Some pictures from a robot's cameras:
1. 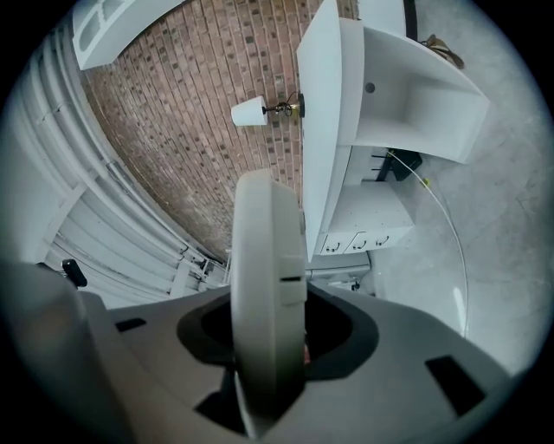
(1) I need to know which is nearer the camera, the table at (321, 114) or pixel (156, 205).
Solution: That would be the table at (321, 114).
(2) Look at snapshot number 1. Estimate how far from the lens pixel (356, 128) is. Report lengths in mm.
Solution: Approximately 278 millimetres.
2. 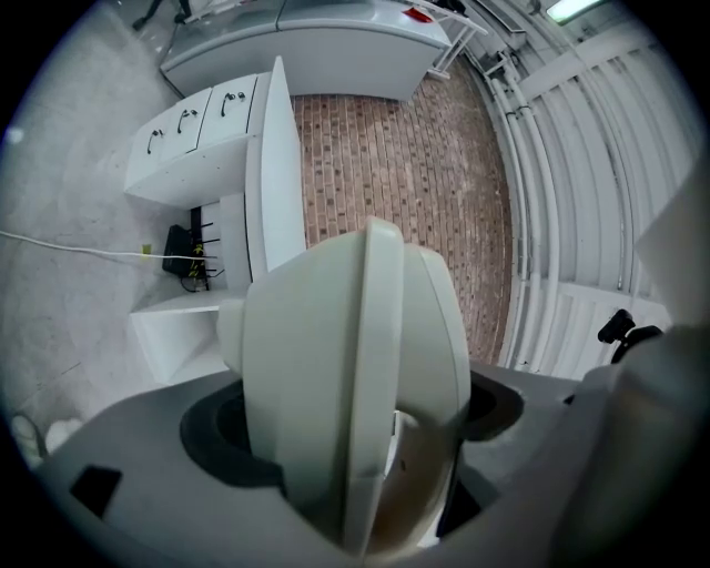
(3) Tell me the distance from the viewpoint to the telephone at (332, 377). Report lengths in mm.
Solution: Estimated at 60 millimetres.
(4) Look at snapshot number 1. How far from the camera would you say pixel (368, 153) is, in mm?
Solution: 716 millimetres or so.
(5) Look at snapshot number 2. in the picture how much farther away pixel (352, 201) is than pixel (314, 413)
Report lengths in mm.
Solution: Depth difference is 895 millimetres.
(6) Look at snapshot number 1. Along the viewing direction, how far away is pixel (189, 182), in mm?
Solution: Depth: 1087 millimetres.
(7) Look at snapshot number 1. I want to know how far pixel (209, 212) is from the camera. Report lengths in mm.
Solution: The camera is 1425 millimetres from pixel (209, 212).
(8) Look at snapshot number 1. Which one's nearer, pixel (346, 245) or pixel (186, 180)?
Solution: Pixel (346, 245), it seems.
